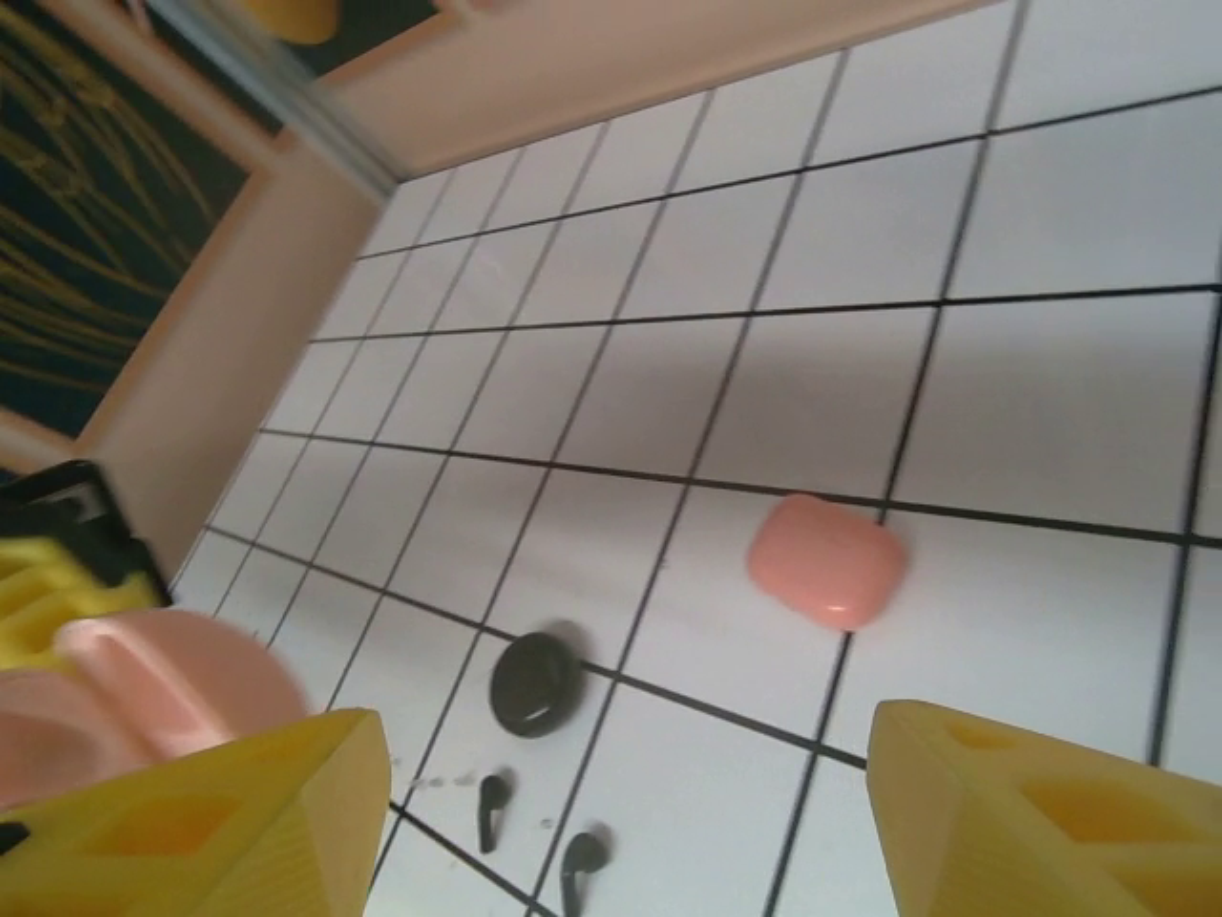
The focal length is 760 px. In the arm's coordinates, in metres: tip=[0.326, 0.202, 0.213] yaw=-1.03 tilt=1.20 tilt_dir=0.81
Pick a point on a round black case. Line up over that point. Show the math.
Round black case: at (535, 682)
Where the gripper would land: (1001, 912)
Gap right in the image ≈ -0.169 m
Gap up in the image ≈ 0.103 m
Image right, in the arm's axes = (cos(yaw), sin(yaw)) = (cos(-1.03), sin(-1.03)) = (0.515, -0.857)
Image up, in the arm's axes = (-sin(yaw), cos(yaw)) = (0.857, 0.515)
Move = gap right * image right + gap up * image up = -0.169 * (0.515, -0.857) + 0.103 * (0.857, 0.515) = (0.001, 0.198) m
Target = tip + move = (0.326, 0.202) + (0.001, 0.198) = (0.327, 0.400) m
Distance to move = sqrt(0.001^2 + 0.198^2) = 0.198 m
Lined up before the move (within 0.02 m)? 0.198 >= 0.02, so no
